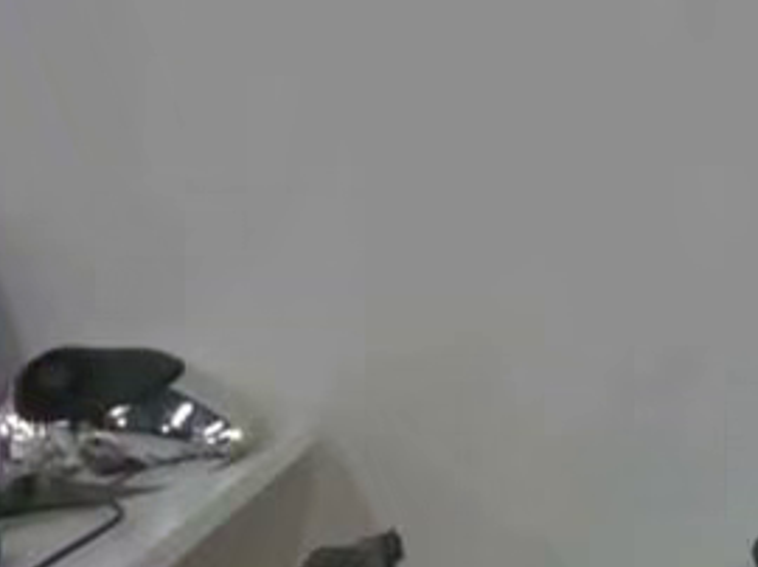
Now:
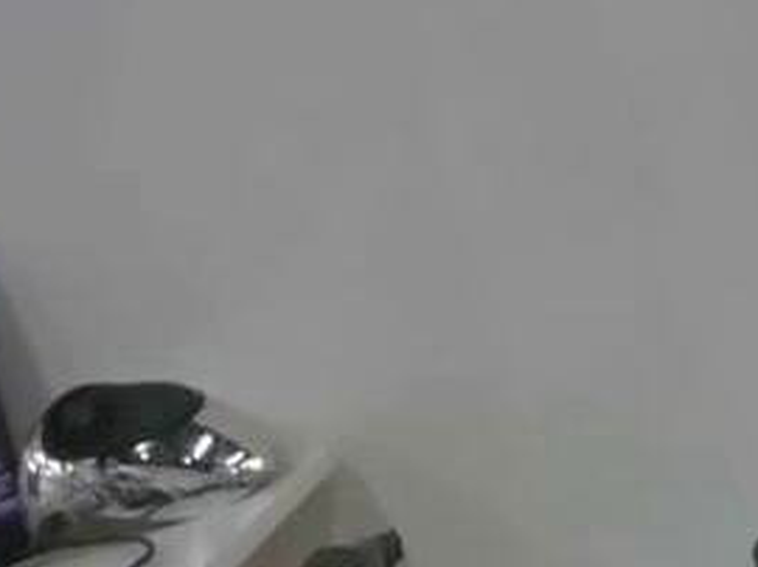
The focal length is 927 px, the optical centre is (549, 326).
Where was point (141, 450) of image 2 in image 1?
[117, 415]
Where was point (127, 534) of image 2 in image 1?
[98, 500]
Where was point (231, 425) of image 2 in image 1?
[212, 394]
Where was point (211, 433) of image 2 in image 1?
[191, 402]
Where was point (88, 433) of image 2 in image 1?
[63, 396]
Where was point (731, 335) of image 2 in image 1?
[724, 324]
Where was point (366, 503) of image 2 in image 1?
[348, 484]
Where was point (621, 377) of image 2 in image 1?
[611, 362]
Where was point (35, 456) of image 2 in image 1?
[7, 418]
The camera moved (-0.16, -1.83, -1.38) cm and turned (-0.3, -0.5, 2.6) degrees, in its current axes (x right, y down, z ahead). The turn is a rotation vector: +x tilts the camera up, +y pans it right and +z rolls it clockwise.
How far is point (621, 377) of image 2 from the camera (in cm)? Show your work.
Same point in image 1: (611, 362)
Lens distortion: small
Without the rotation = (611, 362) rotated by (0.3, 0.5, -2.6) degrees = (621, 354)
Parallax in y = 354 − 377 = -23 px
Pixels from centre = 354 − 326 = 28 px
Depth = (focal length × move down − pixels from centre × move ahead) ÷ parallax = (927 × (-1.83) − 28 × (-1.38)) ÷ (-23) = (-1696.41 − (-38.64)) ÷ (-23) = -1657.77 ÷ (-23) = 72.1 cm
